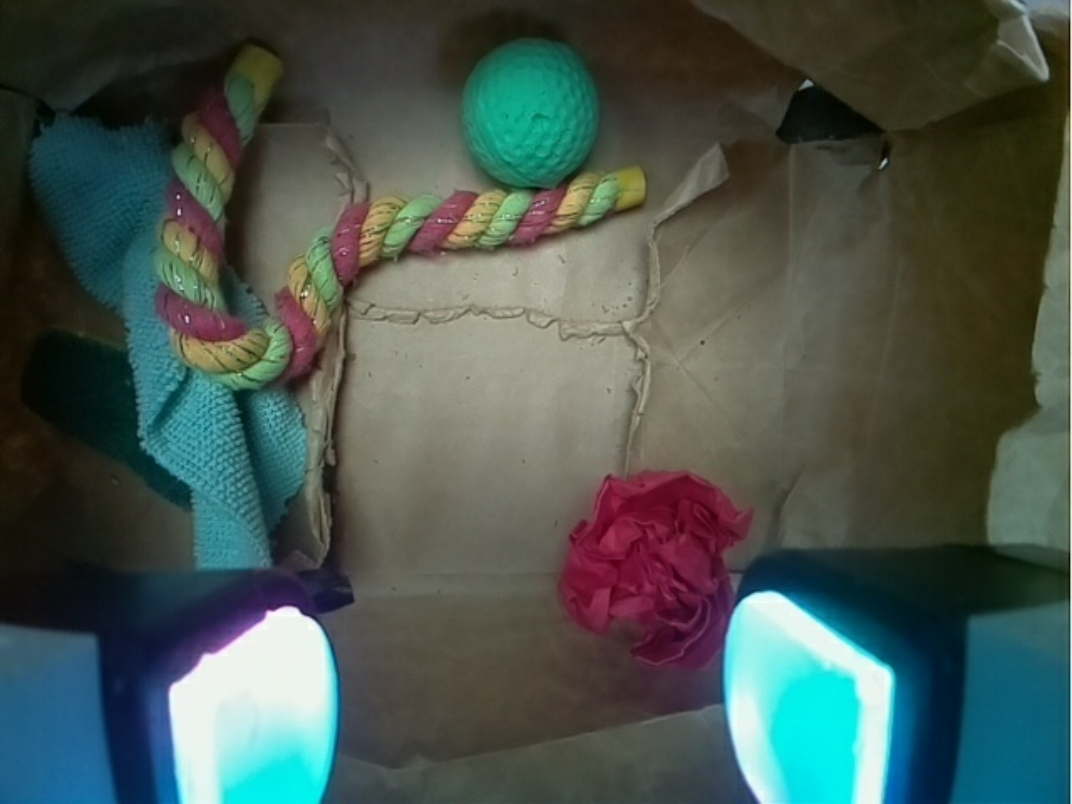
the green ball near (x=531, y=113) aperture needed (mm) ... 42
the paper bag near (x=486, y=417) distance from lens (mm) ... 203
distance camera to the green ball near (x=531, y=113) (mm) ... 156
